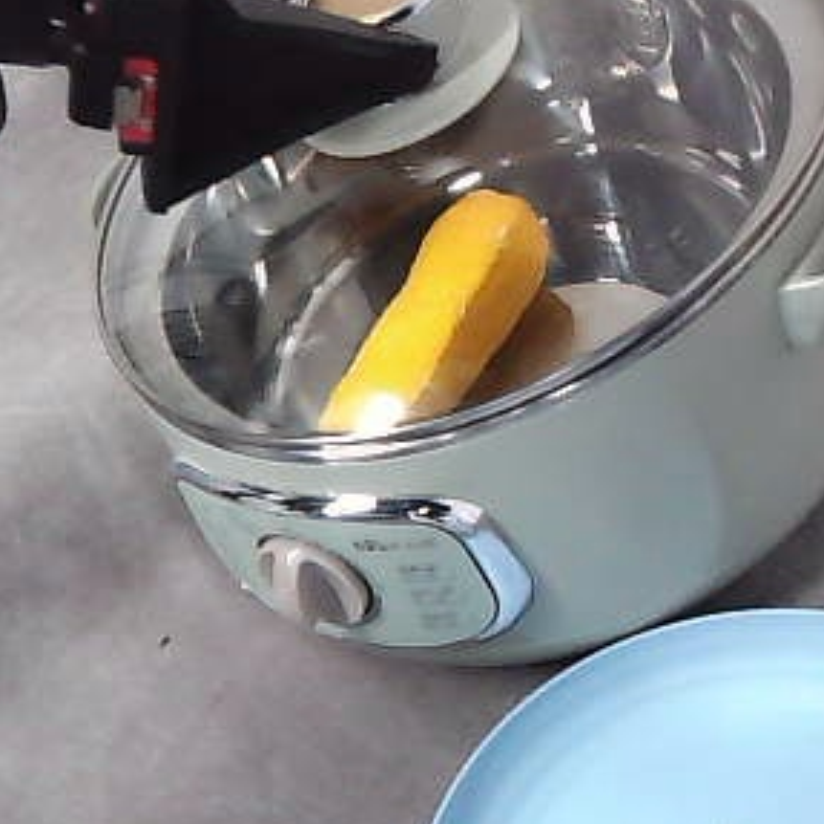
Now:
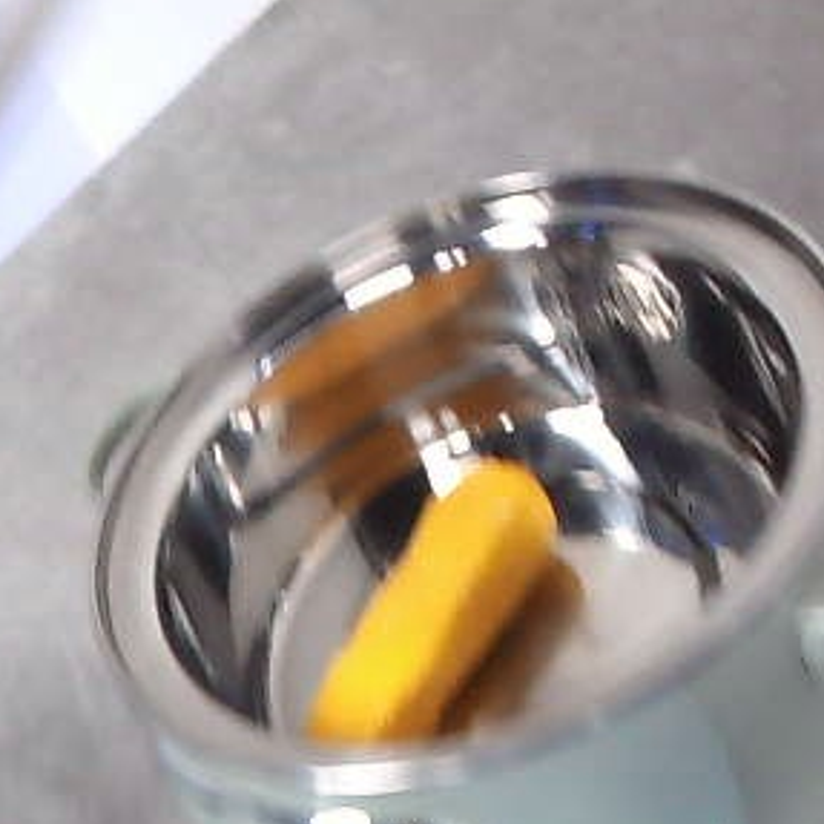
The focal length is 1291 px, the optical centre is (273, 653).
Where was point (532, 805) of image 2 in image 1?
[531, 464]
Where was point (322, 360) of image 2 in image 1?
hidden
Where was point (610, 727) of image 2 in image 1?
[604, 382]
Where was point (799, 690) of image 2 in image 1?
[777, 356]
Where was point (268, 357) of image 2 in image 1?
hidden
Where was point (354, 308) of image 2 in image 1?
hidden
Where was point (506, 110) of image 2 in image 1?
out of view
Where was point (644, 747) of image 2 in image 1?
[635, 405]
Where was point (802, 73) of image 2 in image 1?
out of view
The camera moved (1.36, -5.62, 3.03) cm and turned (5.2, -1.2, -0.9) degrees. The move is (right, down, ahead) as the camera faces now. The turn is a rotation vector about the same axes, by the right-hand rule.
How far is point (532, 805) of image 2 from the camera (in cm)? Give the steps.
In image 1: (531, 464)
Lens distortion: small
Corrected for the turn = (531, 464) rotated by (-5.2, 1.2, 0.9) degrees = (559, 586)
Parallax in y = 586 − 805 = -219 px
Pixels from centre = 586 − 653 = -67 px
Depth = (focal length × move down − pixels from centre × move ahead) ÷ parallax = (1291 × (-5.62) − (-67) × 3.03) ÷ (-219) = (-7255.42 − (-203.01)) ÷ (-219) = -7052.41 ÷ (-219) = 32.2 cm
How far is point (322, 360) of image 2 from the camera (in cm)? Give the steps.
In image 1: hidden, so can't triangulate
Estimated depth ≈ 45.8 cm
